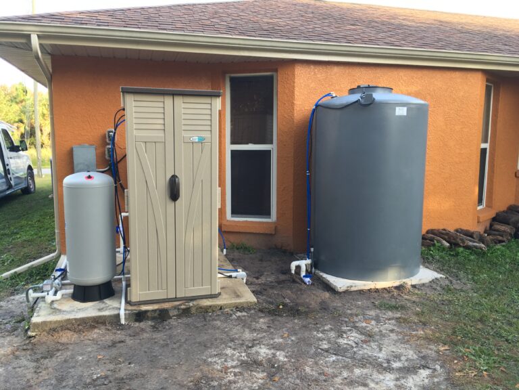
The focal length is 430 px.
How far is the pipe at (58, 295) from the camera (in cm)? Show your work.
Endpoints: (44, 299), (72, 289)
Real span ≈ 25.7 cm
Span in the image = √((72 - 44)² + (299 - 289)²) = 30 px
Depth = focal length × real span / span in the image = 430 × 25.7 / 30 = 368.4 cm
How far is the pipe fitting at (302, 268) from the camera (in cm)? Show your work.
Endpoints: (290, 268), (309, 268)
Real span ≈ 22.1 cm
Span in the image = 309 - 290 = 19 px
Depth = focal length × real span / span in the image = 430 × 22.1 / 19 = 500.2 cm
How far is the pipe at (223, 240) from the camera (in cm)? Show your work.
Endpoints: (219, 227), (225, 254)
Real span ≈ 33.6 cm
Span in the image = √((225 - 219)² + (254 - 227)²) = 28 px
Depth = focal length × real span / span in the image = 430 × 33.6 / 28 = 516.0 cm
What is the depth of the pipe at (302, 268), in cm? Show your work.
Endpoints: (290, 268), (309, 268)
Real span ≈ 22.0 cm
Span in the image = 309 - 290 = 19 px
Depth = focal length × real span / span in the image = 430 × 22.0 / 19 = 497.9 cm
